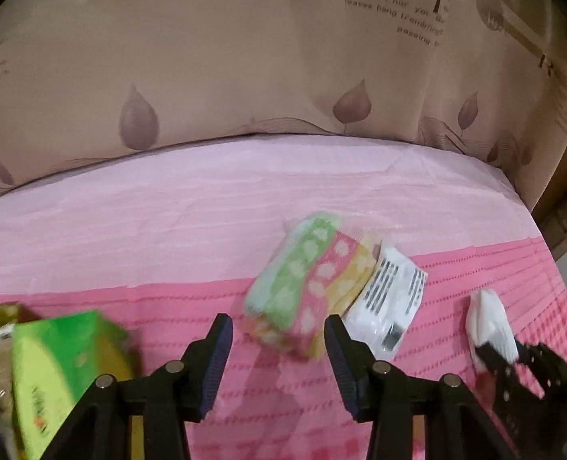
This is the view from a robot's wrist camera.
In the depth comparison of the point at (x=399, y=79) and the barcode at (x=391, y=296), the closer one is the barcode at (x=391, y=296).
In the depth comparison of the point at (x=321, y=108) and the point at (x=180, y=204), the closer one is the point at (x=180, y=204).
In the depth comparison of the point at (x=423, y=265) and the point at (x=354, y=164), the closer one is the point at (x=423, y=265).
Looking through the camera, the point at (x=166, y=231) is about 0.224 m away.
Along the camera's viewing axis, the point at (x=273, y=51) is 0.234 m out.
distance from the point at (x=399, y=79) to the barcode at (x=391, y=296) is roughly 0.274 m
